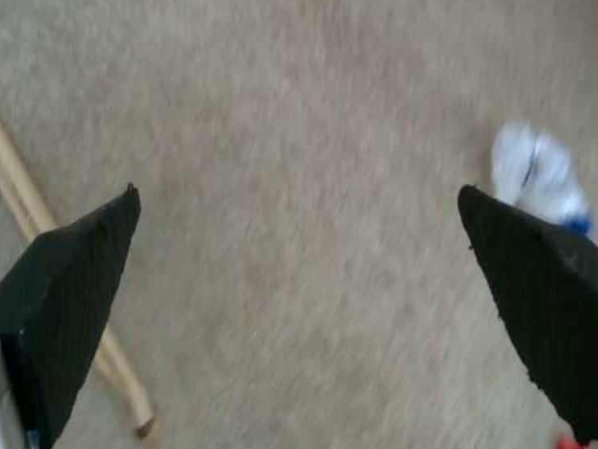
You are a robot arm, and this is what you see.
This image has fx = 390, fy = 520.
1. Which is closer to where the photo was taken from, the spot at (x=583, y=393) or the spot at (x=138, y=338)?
spot at (x=583, y=393)
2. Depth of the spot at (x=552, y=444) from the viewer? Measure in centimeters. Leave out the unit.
36.5
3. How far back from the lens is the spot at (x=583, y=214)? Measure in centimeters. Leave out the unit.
43.9
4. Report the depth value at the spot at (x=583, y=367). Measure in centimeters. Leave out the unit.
8.6
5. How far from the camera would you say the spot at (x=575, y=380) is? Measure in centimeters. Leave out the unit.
8.8
